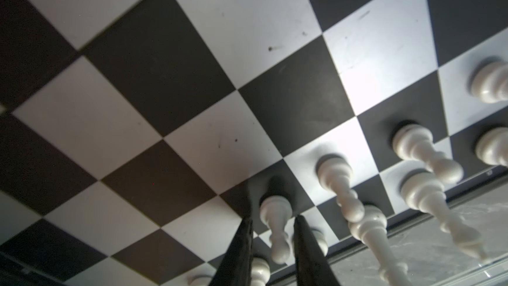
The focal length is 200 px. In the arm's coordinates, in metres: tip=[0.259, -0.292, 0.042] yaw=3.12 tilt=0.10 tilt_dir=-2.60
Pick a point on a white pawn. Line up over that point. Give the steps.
White pawn: pixel (274, 210)
Where the gripper would land: (272, 229)
Error right in the image: about 0.002 m
Error up in the image: about 0.008 m
Image right, in the arm's axes = (cos(yaw), sin(yaw)) = (cos(3.12), sin(3.12)) = (-1.000, 0.022)
Image up, in the arm's axes = (-sin(yaw), cos(yaw)) = (-0.022, -1.000)
Move = error right * image right + error up * image up = 0.002 * (-1.000, 0.022) + 0.008 * (-0.022, -1.000) = (-0.002, -0.008) m
Target = tip + move = (0.259, -0.292) + (-0.002, -0.008) = (0.257, -0.300) m
Length of the move = sqrt((-0.002)^2 + (-0.008)^2) = 0.008 m
Already lined up (within 0.02 m)? 0.008 < 0.02, so yes
